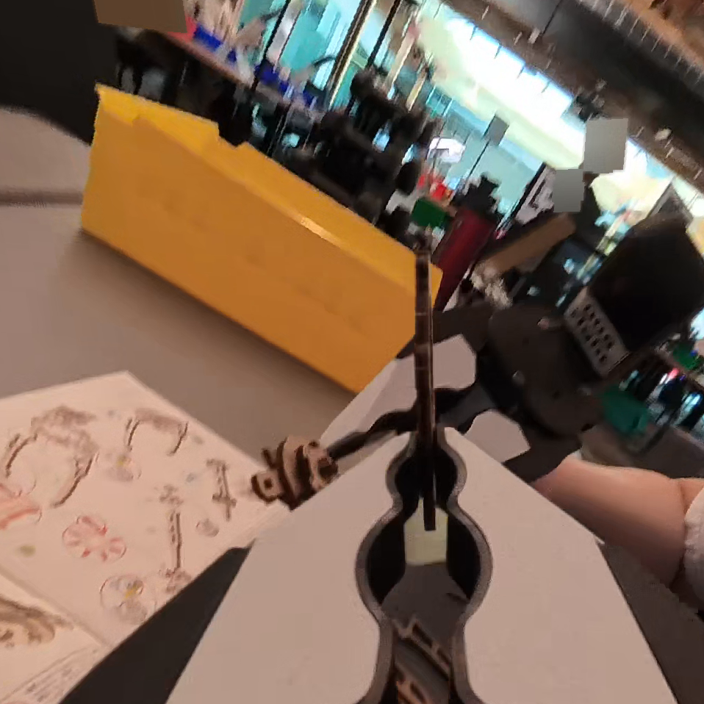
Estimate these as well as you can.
please estimate depth for the spot at pixel 230,250
A. 94.6 centimetres B. 51.6 centimetres
B
How far off is the spot at pixel 59,395 from whoever took this picture?
A. 31.8 centimetres B. 60.7 centimetres C. 115.9 centimetres D. 16.6 centimetres
A
From where the camera stands, is the spot at pixel 331,233 or the spot at pixel 279,37 closer?
A. the spot at pixel 331,233 B. the spot at pixel 279,37
A
What's the distance between the spot at pixel 275,317 and the spot at pixel 240,559?
A. 43.8 centimetres B. 29.1 centimetres C. 19.4 centimetres
A
what depth is the spot at pixel 240,559 at
A. 5.7 centimetres B. 9.2 centimetres
B
